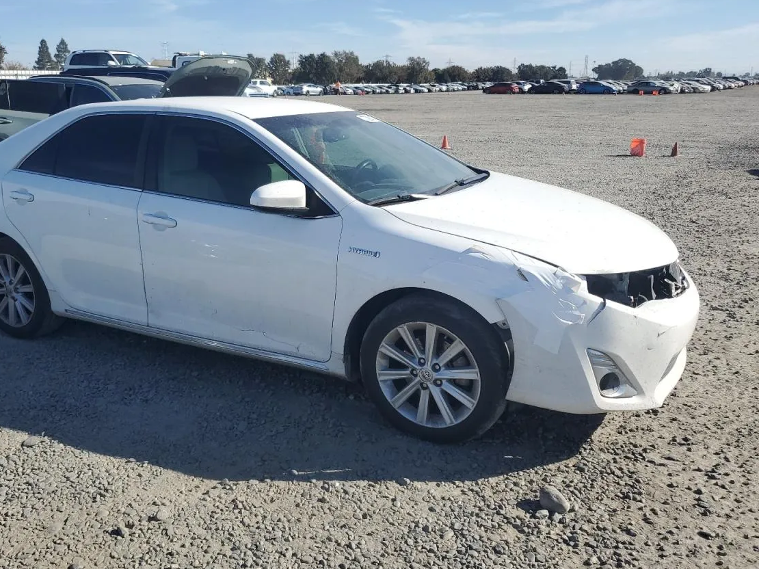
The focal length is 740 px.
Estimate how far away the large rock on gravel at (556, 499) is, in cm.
325.8
